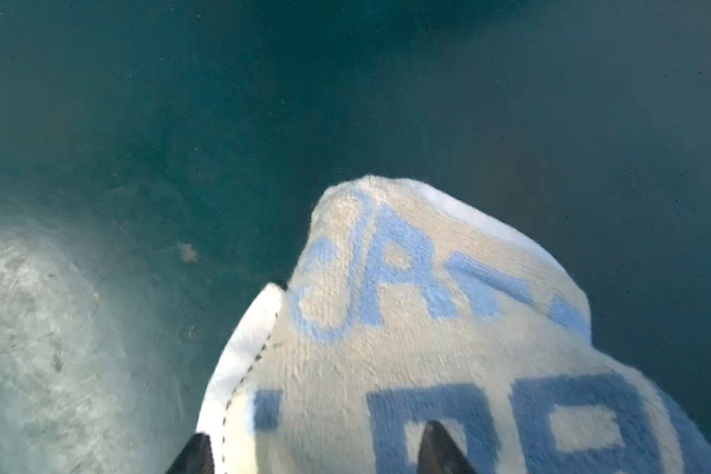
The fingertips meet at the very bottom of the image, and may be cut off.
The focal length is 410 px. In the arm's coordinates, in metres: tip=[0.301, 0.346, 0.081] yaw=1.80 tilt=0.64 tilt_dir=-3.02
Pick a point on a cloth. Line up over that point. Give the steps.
Cloth: at (427, 320)
Where the gripper would land: (286, 416)
Gap right in the image ≈ 0.047 m
Gap up in the image ≈ 0.027 m
Image right, in the arm's axes = (cos(yaw), sin(yaw)) = (cos(1.80), sin(1.80)) = (-0.227, 0.974)
Image up, in the arm's axes = (-sin(yaw), cos(yaw)) = (-0.974, -0.227)
Move = gap right × image right + gap up × image up = 0.047 × (-0.227, 0.974) + 0.027 × (-0.974, -0.227) = (-0.037, 0.040) m
New position = tip + move = (0.301, 0.346) + (-0.037, 0.040) = (0.264, 0.386) m
Length of the move = √((-0.037)² + 0.040²) = 0.054 m
Lined up before moving (within 0.02 m)? 0.054 ≥ 0.02, so no
